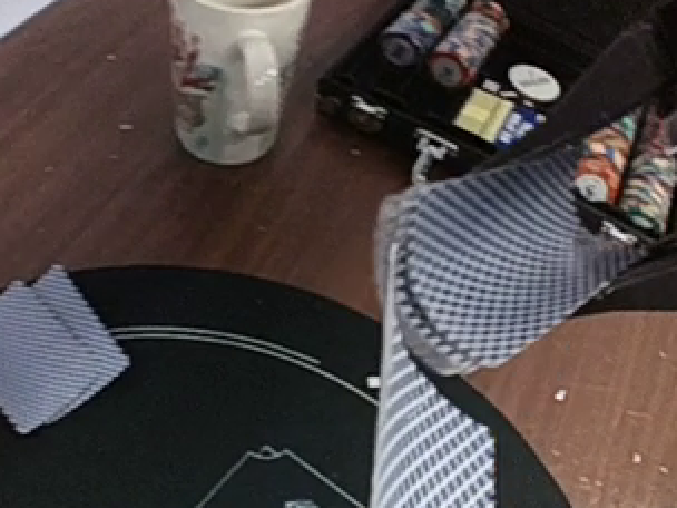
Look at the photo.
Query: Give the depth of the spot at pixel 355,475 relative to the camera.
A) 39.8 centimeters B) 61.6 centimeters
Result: A
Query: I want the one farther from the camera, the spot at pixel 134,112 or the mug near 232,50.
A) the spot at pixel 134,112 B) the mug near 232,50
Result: A
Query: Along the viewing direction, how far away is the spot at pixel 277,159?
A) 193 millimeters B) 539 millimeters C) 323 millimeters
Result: B
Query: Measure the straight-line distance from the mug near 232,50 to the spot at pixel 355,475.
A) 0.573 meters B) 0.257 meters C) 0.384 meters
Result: B
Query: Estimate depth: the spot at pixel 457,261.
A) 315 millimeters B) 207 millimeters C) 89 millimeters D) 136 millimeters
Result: B
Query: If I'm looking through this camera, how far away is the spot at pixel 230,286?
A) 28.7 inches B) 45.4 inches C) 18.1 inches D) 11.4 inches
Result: C
